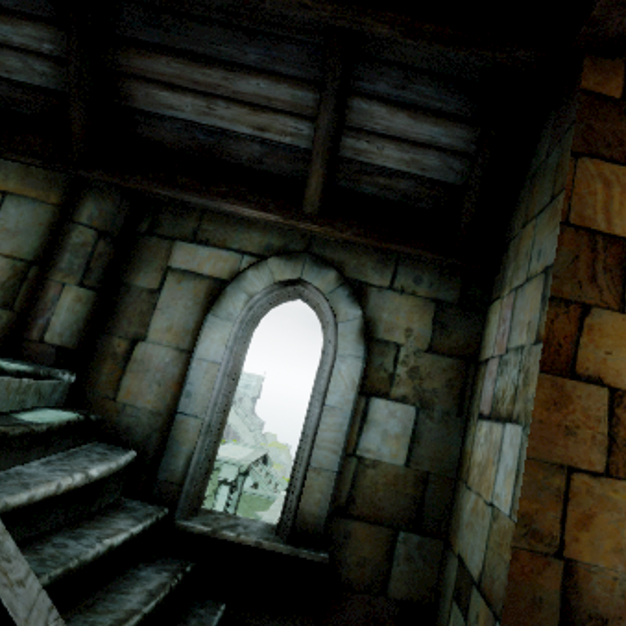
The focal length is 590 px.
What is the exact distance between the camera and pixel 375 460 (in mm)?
4792

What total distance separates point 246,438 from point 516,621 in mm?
78441

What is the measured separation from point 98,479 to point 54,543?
0.65 metres

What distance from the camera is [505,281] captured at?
4.31 m

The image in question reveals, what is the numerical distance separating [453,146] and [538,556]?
2.75 metres

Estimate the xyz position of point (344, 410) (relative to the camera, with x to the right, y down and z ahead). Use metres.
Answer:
(0.28, 0.73, 4.83)

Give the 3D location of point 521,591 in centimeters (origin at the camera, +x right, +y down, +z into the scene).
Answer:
(101, 130, 293)

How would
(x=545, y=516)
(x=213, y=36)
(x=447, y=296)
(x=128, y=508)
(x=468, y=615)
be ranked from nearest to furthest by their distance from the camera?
(x=545, y=516)
(x=468, y=615)
(x=213, y=36)
(x=128, y=508)
(x=447, y=296)

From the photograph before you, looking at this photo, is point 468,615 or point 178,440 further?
point 178,440

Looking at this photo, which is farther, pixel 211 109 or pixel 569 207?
pixel 211 109

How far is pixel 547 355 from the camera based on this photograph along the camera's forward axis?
3.05 meters

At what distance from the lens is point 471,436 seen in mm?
4423

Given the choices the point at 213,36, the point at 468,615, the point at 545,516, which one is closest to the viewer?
the point at 545,516

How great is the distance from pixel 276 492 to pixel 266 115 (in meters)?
33.5

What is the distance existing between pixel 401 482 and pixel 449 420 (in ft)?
1.95

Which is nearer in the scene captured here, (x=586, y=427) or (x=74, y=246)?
(x=586, y=427)

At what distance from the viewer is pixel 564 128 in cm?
342

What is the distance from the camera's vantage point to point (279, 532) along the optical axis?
16.1 ft

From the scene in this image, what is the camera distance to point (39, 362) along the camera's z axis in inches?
192

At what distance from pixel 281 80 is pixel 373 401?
8.50ft

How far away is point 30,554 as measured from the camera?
330 cm

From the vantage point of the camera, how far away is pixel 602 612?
2893mm

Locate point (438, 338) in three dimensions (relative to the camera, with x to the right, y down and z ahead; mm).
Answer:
(1056, 192, 4865)
